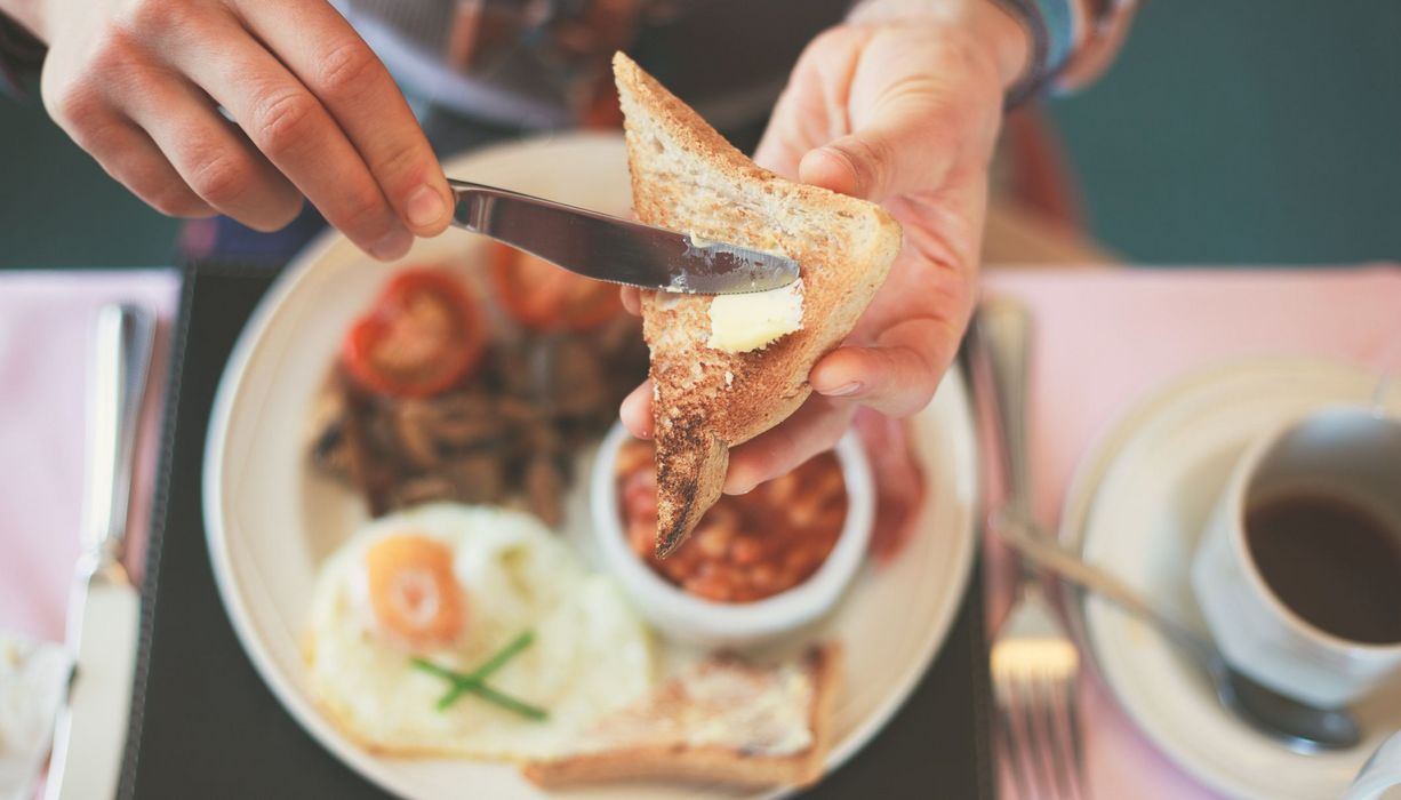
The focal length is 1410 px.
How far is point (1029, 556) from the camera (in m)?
0.49
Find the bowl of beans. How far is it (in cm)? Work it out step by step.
Position in the image: (737, 544)
Endpoints: (597, 546), (866, 544)
Span in pixels = √((866 − 597)² + (546 − 544)²) = 269 px
Physical span ≈ 9.3 cm
Depth = focal length × physical span ÷ span in pixels = 1410 × 9.3 ÷ 269 = 48.7 cm
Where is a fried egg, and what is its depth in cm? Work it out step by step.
Position in the image: (463, 630)
Endpoints: (311, 621), (653, 655)
Span in pixels = √((653 − 311)² + (655 − 621)²) = 344 px
Physical span ≈ 12.1 cm
Depth = focal length × physical span ÷ span in pixels = 1410 × 12.1 ÷ 344 = 49.6 cm
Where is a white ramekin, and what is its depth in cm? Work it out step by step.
Position in the image: (733, 615)
Endpoints: (605, 565), (865, 559)
Span in pixels = √((865 − 605)² + (565 − 559)²) = 260 px
Physical span ≈ 8.9 cm
Depth = focal length × physical span ÷ span in pixels = 1410 × 8.9 ÷ 260 = 48.3 cm
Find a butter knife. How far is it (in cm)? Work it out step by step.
Position in the image: (617, 244)
Endpoints: (457, 208), (793, 280)
Span in pixels = √((793 − 457)² + (280 − 208)²) = 344 px
Physical span ≈ 9.6 cm
Depth = focal length × physical span ÷ span in pixels = 1410 × 9.6 ÷ 344 = 39.3 cm
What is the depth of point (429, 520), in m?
0.52
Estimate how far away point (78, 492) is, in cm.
50.6
